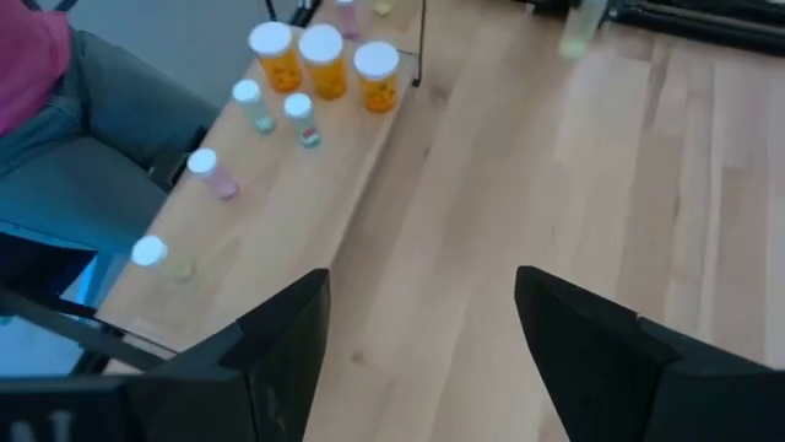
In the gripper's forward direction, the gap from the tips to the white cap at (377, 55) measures 34.0cm.
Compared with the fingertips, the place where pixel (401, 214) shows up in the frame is higher.
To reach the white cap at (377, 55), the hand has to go left.
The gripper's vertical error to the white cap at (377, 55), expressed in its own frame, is 6.8cm up.
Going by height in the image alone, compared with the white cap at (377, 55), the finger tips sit lower.
